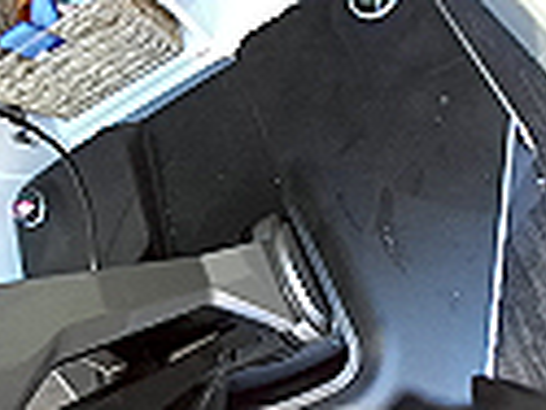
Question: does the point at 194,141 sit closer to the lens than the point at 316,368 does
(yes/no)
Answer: No

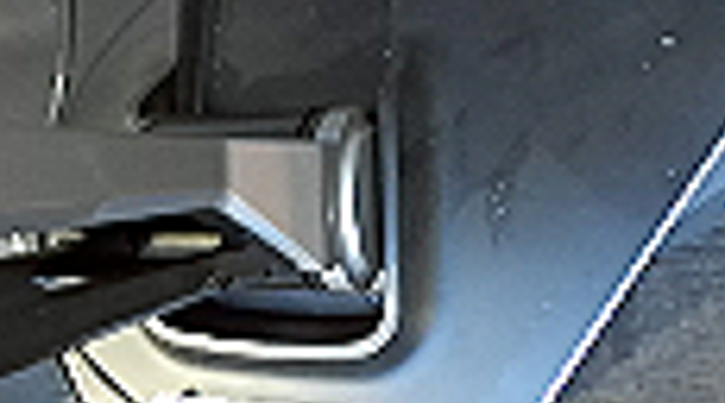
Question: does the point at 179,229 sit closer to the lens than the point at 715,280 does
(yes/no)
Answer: Yes

